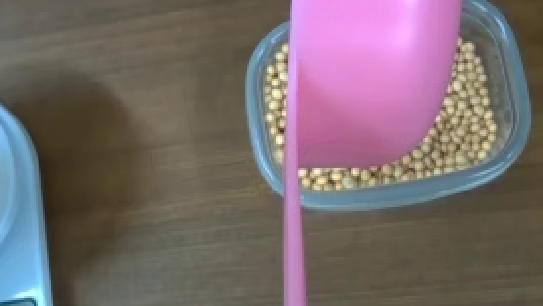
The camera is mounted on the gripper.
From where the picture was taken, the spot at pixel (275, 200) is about 43.8 centimeters away.
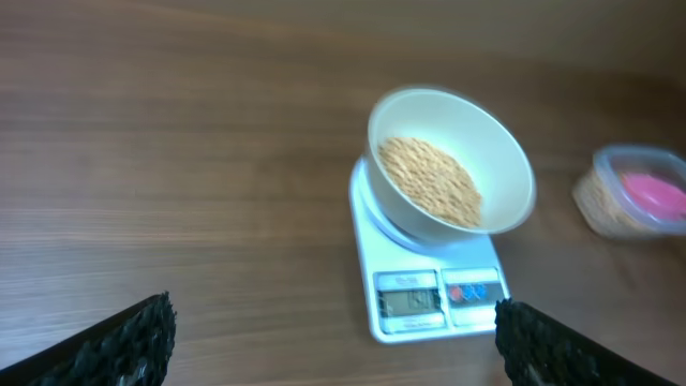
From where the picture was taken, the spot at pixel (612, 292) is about 41.3 centimeters away.
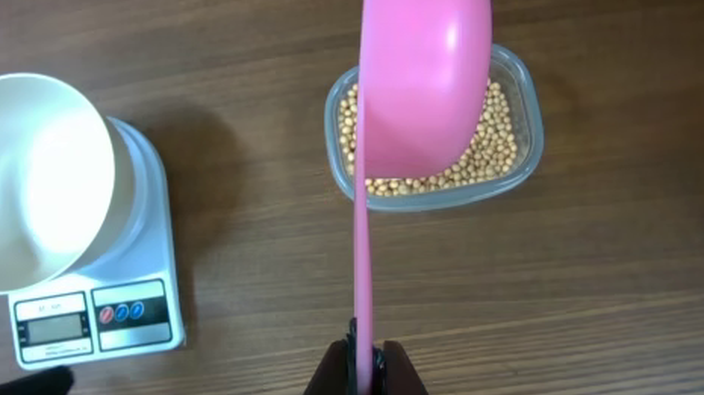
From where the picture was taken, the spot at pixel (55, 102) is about 40.4 centimeters away.
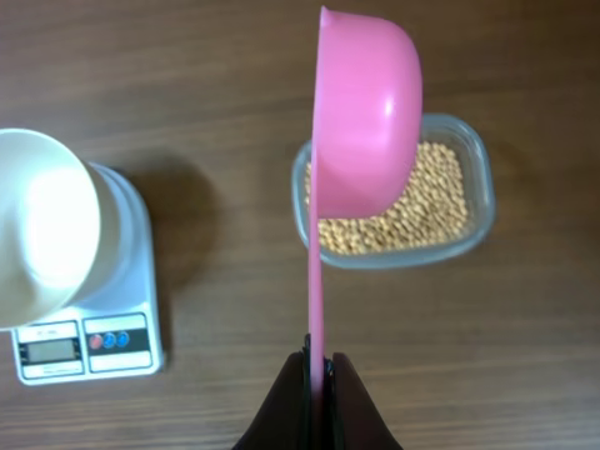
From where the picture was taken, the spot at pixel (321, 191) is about 10.9 centimeters away.
